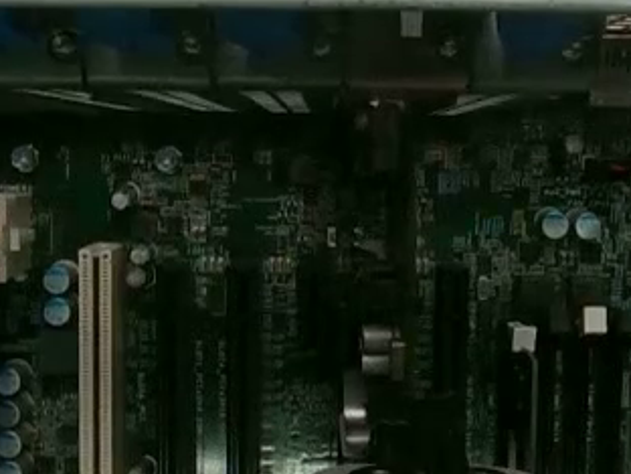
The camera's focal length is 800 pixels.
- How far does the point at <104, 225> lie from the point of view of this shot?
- around 239mm
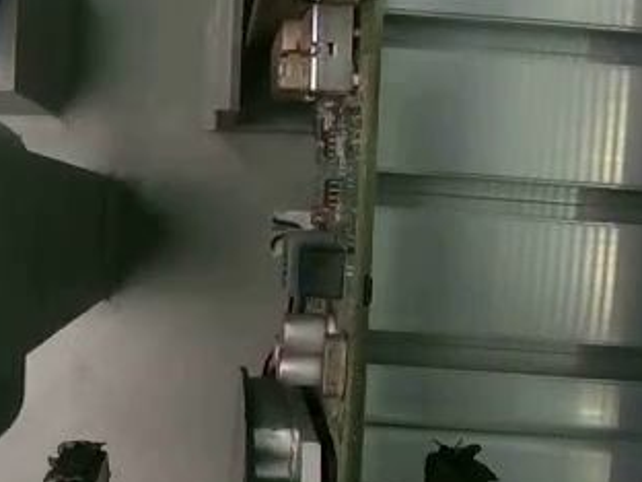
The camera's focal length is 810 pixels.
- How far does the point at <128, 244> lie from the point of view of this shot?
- around 195mm
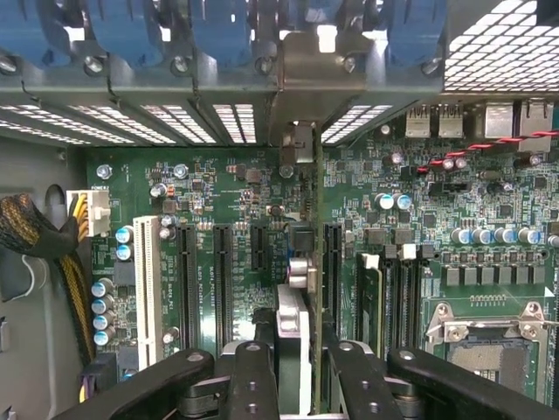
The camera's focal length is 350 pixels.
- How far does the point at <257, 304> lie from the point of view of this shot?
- around 197mm
